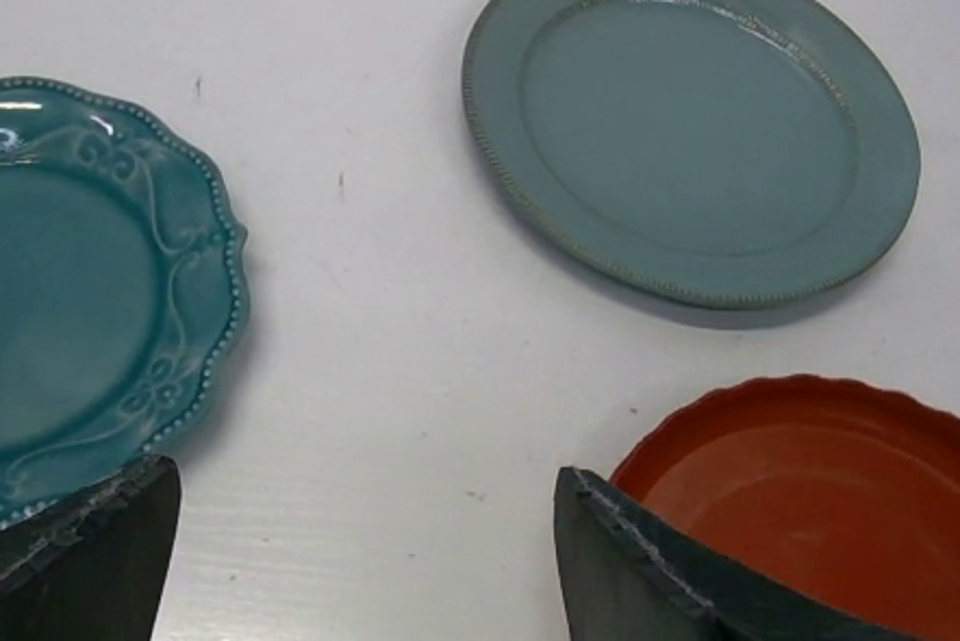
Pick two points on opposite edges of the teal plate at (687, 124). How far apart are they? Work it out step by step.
Physical span ≈ 21.6 cm
Opposite edges: (478, 20), (899, 231)
Span in pixels = √((899 − 478)² + (231 − 20)²) = 471 px
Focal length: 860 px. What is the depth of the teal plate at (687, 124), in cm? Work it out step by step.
Distance = focal length × physical span / span in pixels = 860 × 21.6 / 471 = 39.4 cm
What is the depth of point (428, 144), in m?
0.395
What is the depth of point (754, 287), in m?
0.361
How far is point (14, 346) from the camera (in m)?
0.325
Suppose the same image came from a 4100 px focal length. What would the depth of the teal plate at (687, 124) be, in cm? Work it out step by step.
Distance = focal length × physical span / span in pixels = 4100 × 21.6 / 471 = 188.0 cm
